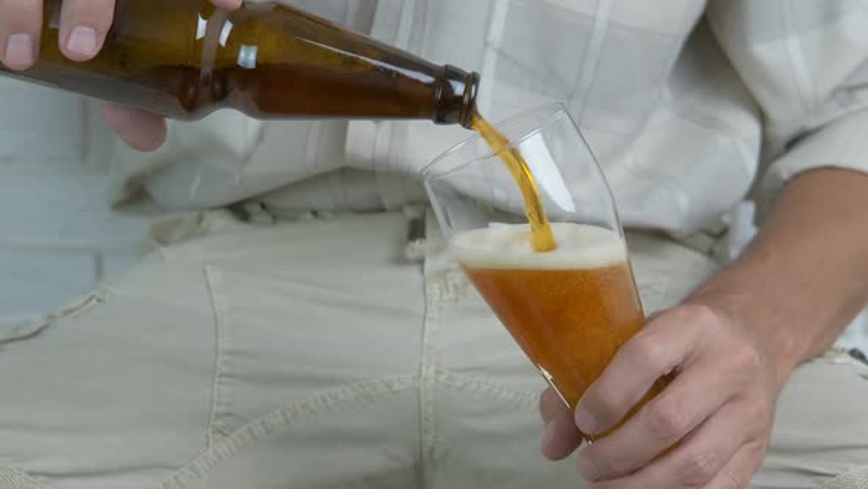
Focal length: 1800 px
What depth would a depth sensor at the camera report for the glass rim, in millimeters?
884 millimeters

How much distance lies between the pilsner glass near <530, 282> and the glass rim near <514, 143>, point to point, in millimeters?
68 millimeters

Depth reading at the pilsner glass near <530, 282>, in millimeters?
885 millimeters

